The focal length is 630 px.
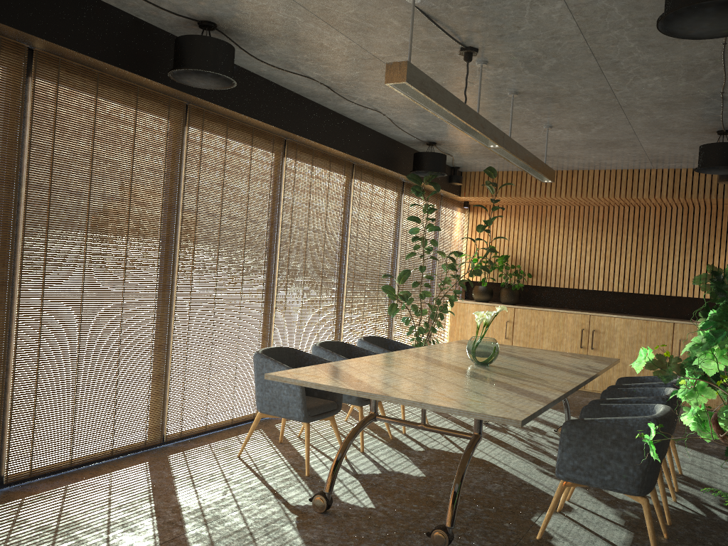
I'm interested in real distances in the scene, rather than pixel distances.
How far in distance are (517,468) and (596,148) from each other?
4484mm

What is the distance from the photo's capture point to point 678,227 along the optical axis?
10130mm

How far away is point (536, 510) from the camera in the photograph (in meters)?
4.73

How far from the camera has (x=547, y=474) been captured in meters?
5.62

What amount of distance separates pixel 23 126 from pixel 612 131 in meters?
6.01

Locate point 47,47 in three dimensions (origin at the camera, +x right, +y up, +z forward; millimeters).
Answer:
(-2175, 1545, 4330)

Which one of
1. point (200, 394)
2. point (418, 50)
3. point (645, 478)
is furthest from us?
point (200, 394)

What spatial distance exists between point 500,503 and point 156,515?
8.20 ft

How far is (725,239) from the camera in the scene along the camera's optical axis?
980 cm

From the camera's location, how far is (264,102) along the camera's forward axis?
615 centimetres

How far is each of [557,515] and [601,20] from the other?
138 inches

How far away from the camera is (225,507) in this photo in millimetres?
4338

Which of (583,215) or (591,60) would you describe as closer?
(591,60)

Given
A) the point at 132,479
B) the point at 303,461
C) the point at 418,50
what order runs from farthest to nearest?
the point at 303,461 > the point at 418,50 > the point at 132,479

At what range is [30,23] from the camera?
4.08 metres

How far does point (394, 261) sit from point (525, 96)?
12.6 feet

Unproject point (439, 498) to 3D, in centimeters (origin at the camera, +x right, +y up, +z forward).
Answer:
(57, -172, 482)

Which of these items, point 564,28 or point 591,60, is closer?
point 564,28

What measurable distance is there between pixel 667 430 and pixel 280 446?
3360 mm

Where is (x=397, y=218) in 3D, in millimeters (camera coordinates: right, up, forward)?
(500, 805, 9335)

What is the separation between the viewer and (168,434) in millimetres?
5684

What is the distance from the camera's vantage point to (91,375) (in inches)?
194

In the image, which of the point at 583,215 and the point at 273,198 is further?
the point at 583,215
